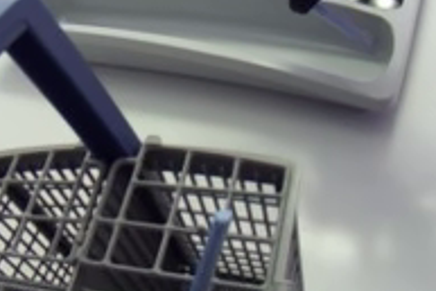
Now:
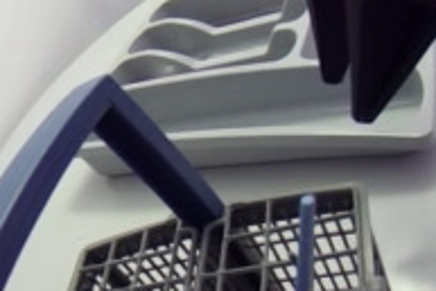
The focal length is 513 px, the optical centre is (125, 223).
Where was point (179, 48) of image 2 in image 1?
out of view
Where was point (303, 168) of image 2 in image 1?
[248, 97]
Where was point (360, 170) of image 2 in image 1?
[307, 114]
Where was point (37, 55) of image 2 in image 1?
out of view
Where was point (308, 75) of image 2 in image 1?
out of view
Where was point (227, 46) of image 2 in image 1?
out of view
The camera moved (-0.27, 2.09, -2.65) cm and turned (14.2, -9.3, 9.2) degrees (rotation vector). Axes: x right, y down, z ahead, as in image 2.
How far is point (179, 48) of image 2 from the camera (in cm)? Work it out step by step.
Match in image 1: out of view, so can't triangulate
Depth ~ 59.7 cm
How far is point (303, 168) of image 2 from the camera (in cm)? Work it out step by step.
Match in image 1: (248, 97)
Lens distortion: too large to triangulate
Depth ~ 38.5 cm
